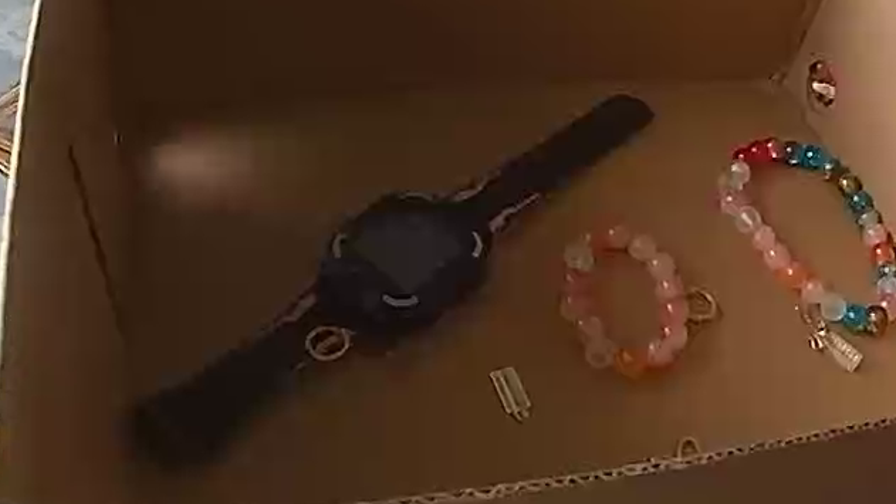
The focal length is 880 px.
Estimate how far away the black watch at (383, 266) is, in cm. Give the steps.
Physical span ≈ 4.9 cm
Edge pixels: (349, 219), (429, 328)
Span in pixels = √((429 - 349)² + (328 - 219)²) = 135 px
Distance = focal length × physical span / span in pixels = 880 × 4.9 / 135 = 31.9 cm
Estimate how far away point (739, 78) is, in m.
0.384
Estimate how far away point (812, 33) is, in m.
0.357
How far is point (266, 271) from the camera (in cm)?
30.9
